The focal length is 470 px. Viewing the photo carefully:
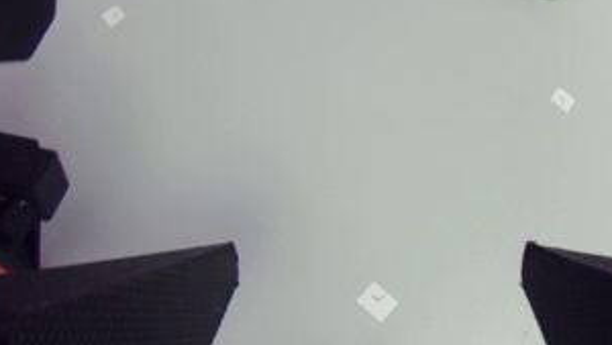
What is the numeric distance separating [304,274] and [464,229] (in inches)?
3.80

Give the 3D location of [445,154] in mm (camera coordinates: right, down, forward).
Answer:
(87, -11, 280)

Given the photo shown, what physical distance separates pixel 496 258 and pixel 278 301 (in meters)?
0.128

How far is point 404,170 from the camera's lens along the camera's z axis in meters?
0.277

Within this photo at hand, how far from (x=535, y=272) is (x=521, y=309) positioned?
0.175 m

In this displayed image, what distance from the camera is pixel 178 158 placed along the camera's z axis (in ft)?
0.929

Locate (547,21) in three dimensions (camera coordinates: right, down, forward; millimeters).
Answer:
(192, -121, 322)

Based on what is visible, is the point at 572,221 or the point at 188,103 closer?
the point at 572,221

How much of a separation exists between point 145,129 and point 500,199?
0.756 ft

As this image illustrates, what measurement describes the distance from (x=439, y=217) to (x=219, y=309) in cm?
19.1

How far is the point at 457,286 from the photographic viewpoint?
0.249 m

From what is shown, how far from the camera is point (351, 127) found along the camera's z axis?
0.289 m

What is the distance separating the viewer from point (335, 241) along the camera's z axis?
0.262 metres

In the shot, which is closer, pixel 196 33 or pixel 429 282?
pixel 429 282

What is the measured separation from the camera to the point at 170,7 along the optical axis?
0.332 m

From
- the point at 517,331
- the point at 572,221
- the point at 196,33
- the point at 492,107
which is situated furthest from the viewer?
the point at 196,33

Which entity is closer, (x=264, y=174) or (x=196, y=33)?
(x=264, y=174)

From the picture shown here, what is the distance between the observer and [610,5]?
33.2 cm

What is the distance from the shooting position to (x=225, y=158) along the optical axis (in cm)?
28.3

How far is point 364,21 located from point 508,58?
0.110 metres

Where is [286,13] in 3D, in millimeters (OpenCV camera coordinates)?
(-16, -115, 326)

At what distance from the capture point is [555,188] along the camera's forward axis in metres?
0.268

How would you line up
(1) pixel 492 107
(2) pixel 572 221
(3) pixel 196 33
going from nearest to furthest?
1. (2) pixel 572 221
2. (1) pixel 492 107
3. (3) pixel 196 33
